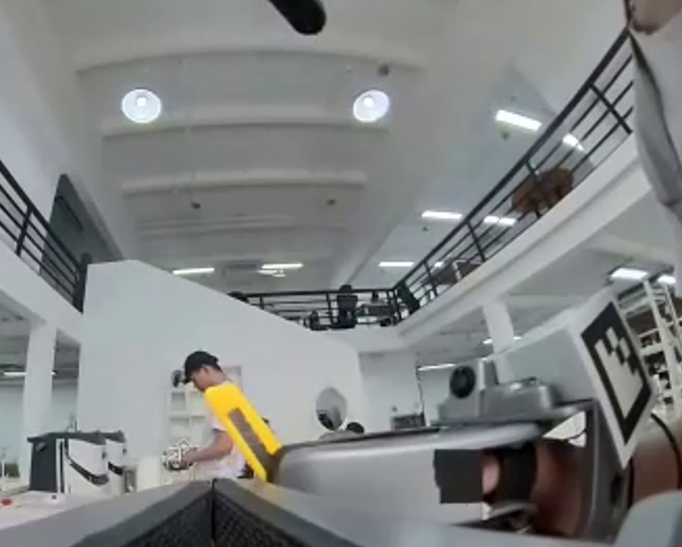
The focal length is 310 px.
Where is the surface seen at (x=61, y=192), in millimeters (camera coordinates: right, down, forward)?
(-4272, -1591, 3731)

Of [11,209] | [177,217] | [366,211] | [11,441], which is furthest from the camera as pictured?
[366,211]

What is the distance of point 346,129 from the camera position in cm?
565.9

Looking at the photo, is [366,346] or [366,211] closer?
[366,346]

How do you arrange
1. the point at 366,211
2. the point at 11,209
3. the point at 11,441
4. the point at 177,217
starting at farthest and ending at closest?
the point at 366,211 → the point at 177,217 → the point at 11,441 → the point at 11,209

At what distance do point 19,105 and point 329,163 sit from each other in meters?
5.046

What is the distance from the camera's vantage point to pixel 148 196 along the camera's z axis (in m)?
5.279

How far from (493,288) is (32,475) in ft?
18.638

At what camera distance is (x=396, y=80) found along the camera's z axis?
5023 mm

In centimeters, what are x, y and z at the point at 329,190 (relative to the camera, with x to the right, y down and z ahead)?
(-18.6, -169.7, 666.5)

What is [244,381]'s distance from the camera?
3.591 m

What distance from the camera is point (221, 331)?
3834mm

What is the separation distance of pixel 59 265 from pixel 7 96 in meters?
2.340

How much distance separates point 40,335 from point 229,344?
235.8 cm

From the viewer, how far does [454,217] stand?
7.877 metres

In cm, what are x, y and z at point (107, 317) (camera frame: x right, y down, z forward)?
(-309.0, 49.8, 338.8)

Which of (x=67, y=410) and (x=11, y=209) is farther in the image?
(x=67, y=410)

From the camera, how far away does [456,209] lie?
7.805 m

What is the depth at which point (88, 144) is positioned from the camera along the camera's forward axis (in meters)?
3.806

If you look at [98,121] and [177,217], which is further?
[177,217]

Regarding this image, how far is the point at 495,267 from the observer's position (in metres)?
4.406

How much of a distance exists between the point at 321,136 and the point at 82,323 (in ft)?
16.372

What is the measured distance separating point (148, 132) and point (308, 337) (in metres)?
4.147
